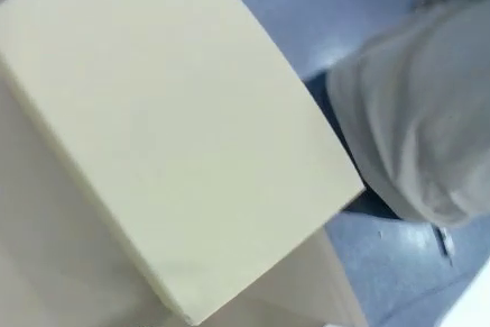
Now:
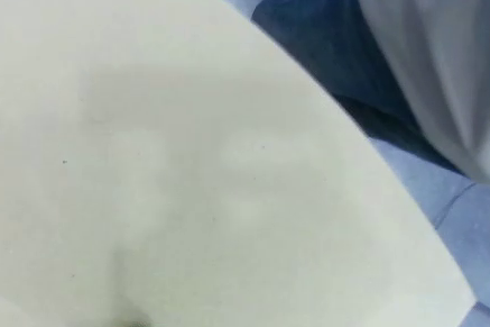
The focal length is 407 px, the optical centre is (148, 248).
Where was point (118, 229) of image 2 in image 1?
[185, 71]
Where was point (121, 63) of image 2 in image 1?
[201, 21]
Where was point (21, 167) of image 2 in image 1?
[156, 38]
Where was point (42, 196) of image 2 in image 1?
[160, 49]
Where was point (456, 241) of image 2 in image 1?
out of view
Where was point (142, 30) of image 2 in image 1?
[211, 14]
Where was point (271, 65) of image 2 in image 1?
[255, 39]
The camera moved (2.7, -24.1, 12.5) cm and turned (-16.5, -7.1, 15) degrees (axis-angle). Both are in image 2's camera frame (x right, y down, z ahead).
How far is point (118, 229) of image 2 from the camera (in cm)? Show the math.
In image 1: (185, 71)
Lens distortion: too large to triangulate
Depth ≈ 14.3 cm
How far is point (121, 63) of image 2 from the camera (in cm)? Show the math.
In image 1: (201, 21)
Lens distortion: too large to triangulate
Depth ≈ 13.1 cm
